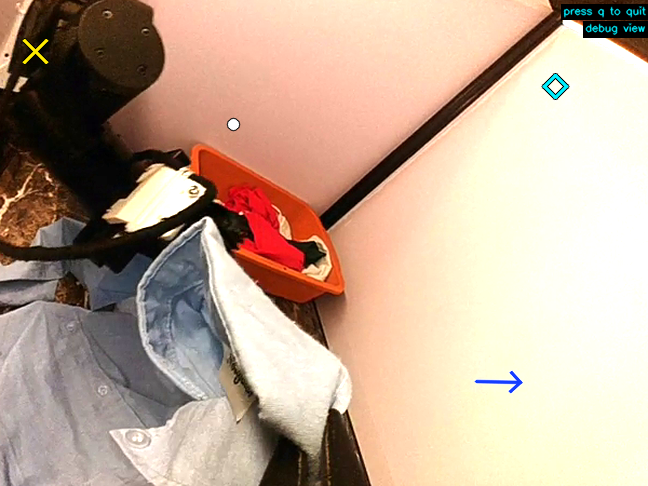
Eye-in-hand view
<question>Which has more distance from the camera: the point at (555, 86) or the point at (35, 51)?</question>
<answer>The point at (555, 86)</answer>
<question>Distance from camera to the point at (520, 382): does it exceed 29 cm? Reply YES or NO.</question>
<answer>YES</answer>
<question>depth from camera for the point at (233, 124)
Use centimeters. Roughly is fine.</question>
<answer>73 cm</answer>
